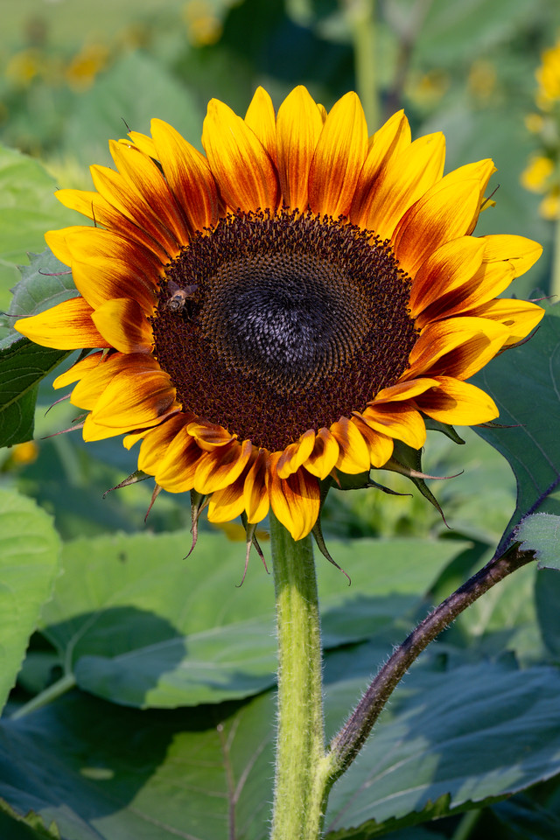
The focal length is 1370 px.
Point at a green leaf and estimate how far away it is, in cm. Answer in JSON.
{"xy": [210, 616], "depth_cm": 64.6}
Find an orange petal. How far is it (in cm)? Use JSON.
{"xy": [339, 157], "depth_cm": 47.3}
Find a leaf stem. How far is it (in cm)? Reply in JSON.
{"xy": [412, 650], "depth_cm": 43.4}
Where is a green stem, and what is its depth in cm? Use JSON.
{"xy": [297, 692], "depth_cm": 43.8}
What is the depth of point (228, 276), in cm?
48.4
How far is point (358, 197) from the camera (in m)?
0.479
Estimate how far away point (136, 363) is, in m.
0.440
